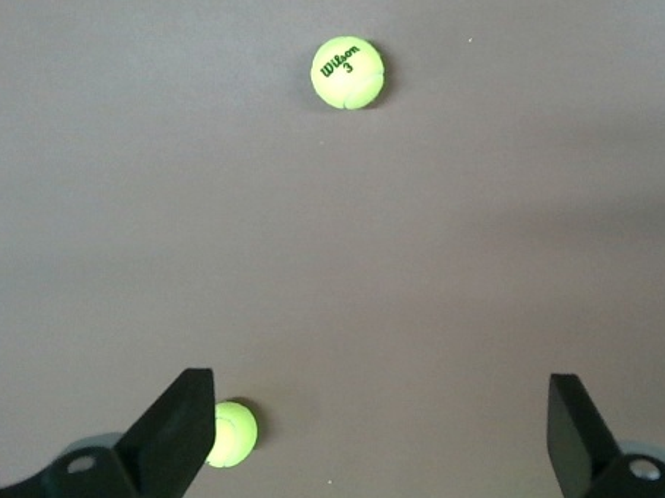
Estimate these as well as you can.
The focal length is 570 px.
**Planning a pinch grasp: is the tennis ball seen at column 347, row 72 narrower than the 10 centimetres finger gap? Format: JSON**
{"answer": true}

